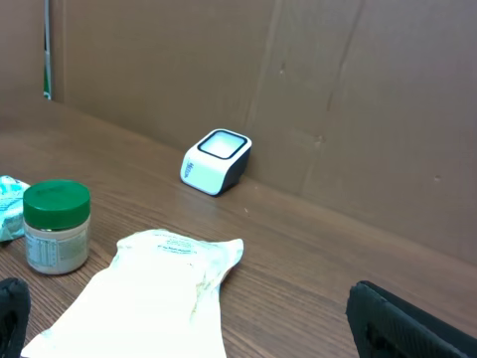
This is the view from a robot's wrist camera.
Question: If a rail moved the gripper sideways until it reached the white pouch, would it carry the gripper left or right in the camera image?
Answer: left

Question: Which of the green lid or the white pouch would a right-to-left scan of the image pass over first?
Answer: the white pouch

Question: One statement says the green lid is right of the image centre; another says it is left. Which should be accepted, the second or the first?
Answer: the second

